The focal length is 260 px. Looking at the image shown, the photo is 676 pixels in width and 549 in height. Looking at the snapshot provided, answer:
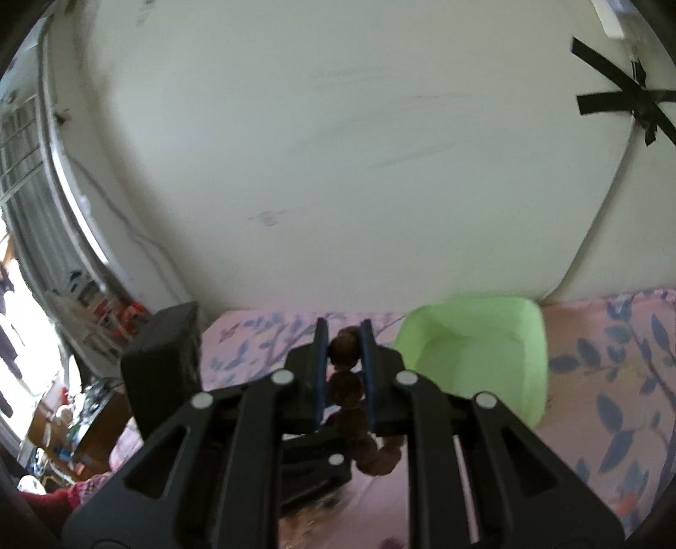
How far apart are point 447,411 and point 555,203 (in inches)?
9.87

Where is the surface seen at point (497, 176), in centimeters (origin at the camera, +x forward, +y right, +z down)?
(21.1, 15.2, -8.9)

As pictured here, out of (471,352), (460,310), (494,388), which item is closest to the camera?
(494,388)

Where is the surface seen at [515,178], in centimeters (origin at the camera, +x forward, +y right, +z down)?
(20.2, 16.9, -8.7)

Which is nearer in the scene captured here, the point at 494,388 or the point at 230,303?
the point at 494,388

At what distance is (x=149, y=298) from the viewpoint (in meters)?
0.675

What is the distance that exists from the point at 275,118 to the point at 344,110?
0.094 meters

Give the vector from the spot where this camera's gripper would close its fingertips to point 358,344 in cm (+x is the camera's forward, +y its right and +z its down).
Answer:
(-1.9, 0.6, -0.3)

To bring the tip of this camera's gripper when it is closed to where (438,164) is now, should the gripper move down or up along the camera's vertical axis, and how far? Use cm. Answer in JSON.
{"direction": "up", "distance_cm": 13.9}

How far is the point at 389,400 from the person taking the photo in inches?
2.87

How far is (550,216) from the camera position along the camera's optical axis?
0.662 ft

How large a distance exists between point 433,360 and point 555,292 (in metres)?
0.182

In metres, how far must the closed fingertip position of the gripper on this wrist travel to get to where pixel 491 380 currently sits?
0.204

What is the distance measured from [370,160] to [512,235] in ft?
0.581

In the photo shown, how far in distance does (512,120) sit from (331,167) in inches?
8.09

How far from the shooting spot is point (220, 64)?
24.6cm

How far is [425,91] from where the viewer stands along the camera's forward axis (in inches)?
7.57

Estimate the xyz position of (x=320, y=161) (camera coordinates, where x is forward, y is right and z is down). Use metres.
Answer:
(0.292, -0.025, -0.125)

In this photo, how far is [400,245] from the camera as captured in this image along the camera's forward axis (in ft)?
1.045

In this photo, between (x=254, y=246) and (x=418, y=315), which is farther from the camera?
(x=254, y=246)

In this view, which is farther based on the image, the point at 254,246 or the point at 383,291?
the point at 254,246

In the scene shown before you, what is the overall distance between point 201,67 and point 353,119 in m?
0.261

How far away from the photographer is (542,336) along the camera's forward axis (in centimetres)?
18.7

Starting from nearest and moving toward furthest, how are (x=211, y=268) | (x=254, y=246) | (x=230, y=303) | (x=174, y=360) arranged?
(x=174, y=360), (x=254, y=246), (x=211, y=268), (x=230, y=303)

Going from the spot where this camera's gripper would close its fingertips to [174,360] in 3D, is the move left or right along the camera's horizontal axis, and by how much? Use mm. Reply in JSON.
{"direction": "left", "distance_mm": 65}

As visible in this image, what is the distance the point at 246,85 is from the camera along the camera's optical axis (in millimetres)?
258

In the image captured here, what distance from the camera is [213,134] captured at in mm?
331
